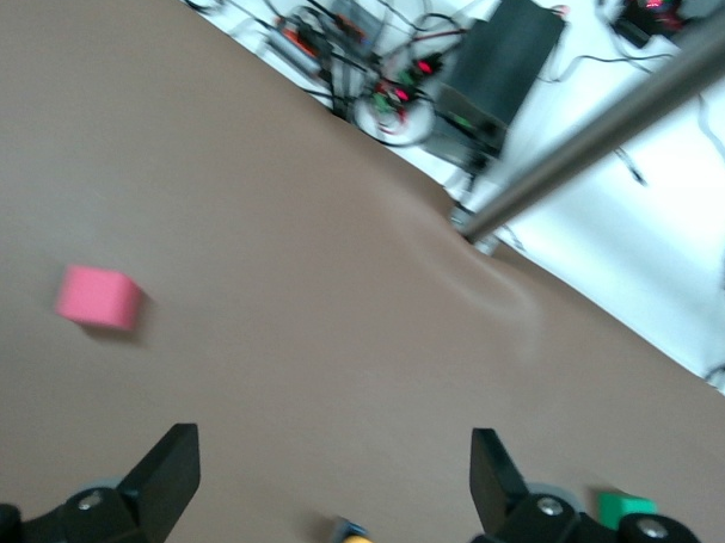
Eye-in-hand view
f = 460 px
**Question:** How far apart are point (386, 127) and point (554, 378) in real space, point to point?
**Answer:** About 46.5 centimetres, straight-line.

**Question:** Report the point-to-point distance between point (19, 396) and point (87, 91).
**Answer:** 41.0 centimetres

**Question:** How much is the distance from point (296, 192) to point (11, 204)?
**Answer:** 36.1 centimetres

**Question:** Point (386, 127): how much farther than point (19, 396)?
**Answer:** Close to 20.0 centimetres.

**Question:** How much farther from the camera is point (554, 378) than point (355, 499)?
**Answer:** The gap is 10.5 centimetres.

**Question:** Depth of point (296, 192) from the viewer?
**Answer:** Its depth is about 67.2 centimetres.

